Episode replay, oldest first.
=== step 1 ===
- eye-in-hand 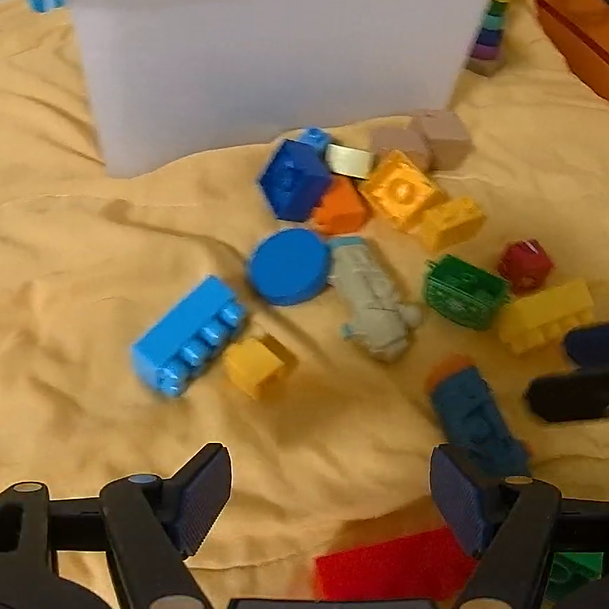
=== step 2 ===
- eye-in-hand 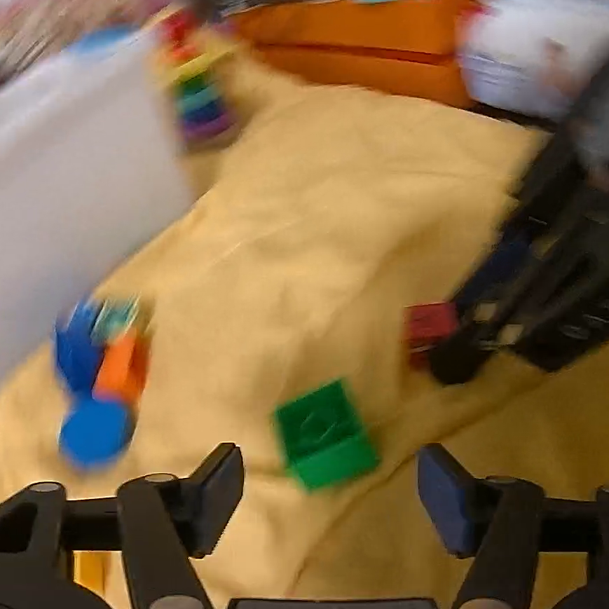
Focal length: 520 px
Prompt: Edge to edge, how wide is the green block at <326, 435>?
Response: 30mm

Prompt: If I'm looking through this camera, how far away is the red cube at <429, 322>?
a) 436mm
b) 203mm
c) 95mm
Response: b)

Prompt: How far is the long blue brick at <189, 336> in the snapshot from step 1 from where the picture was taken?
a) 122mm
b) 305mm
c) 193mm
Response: c)

